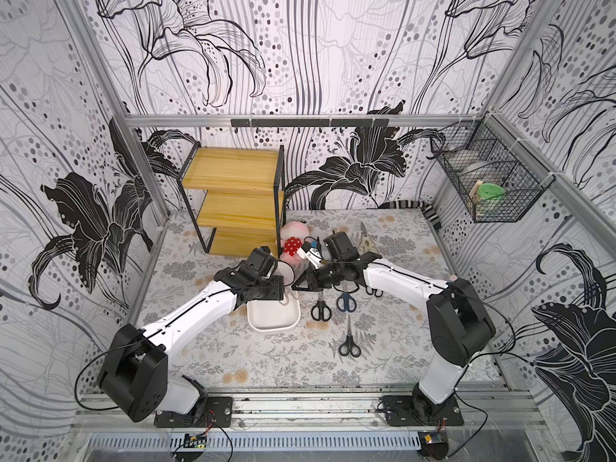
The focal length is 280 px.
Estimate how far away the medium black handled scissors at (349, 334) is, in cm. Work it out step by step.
Opposite edges: (349, 314), (349, 353)
Physical size: about 12.1 cm
Size in the image = 353 - 314 = 39 px
Depth = focal length * physical size / size in the image = 280 * 12.1 / 39 = 86.9 cm
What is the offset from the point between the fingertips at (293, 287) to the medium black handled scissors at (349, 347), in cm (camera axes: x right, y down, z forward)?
17.2, 18.2, 0.6
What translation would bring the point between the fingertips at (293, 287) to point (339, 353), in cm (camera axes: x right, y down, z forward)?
14.1, 19.9, -0.1
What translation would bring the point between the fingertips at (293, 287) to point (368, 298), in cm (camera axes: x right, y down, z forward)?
26.2, 5.8, 11.6
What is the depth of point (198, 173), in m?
0.907
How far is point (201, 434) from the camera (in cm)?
72.2
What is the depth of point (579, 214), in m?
0.620
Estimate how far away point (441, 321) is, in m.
0.479
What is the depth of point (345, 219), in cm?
121.4
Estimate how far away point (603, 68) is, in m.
0.602
